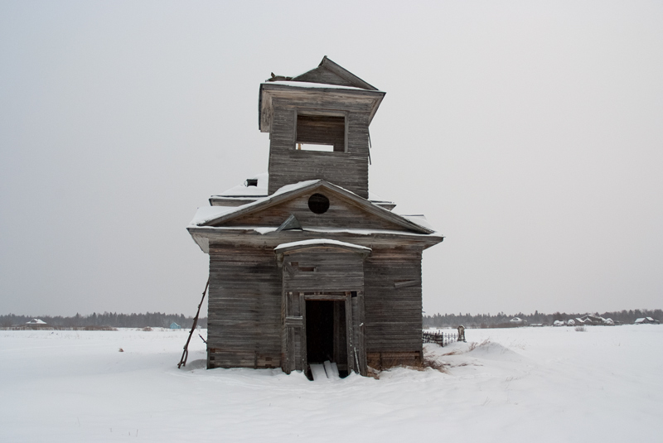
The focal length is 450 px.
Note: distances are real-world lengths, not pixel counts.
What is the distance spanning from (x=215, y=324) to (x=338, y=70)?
9.70m

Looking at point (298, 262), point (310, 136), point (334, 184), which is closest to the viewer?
point (298, 262)

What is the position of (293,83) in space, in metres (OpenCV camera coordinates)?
(-1.31, -4.82, 15.58)

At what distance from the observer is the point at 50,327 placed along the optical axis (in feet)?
205

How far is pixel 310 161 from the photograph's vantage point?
50.4 feet

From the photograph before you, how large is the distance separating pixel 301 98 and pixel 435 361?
33.2 feet

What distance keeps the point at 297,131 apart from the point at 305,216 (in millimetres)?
5387

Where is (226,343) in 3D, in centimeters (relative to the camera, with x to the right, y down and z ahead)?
(-306, 356, 1306)

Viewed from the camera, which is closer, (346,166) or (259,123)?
(346,166)

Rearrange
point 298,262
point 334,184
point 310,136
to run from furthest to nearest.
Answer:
point 310,136, point 334,184, point 298,262

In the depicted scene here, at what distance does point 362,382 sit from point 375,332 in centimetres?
308

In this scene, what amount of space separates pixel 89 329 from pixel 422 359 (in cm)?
5624

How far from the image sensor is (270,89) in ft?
50.4

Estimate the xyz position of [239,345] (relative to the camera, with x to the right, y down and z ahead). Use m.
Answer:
(-2.68, 3.64, 13.09)

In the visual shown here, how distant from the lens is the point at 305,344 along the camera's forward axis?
1196 centimetres

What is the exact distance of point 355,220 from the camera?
14.4 metres

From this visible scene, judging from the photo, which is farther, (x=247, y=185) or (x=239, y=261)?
(x=247, y=185)

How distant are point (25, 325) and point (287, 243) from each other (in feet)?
237

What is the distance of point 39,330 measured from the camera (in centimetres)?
4725

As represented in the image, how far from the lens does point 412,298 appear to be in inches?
565

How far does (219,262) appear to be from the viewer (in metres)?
13.4

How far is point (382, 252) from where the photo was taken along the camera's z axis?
14.5 meters
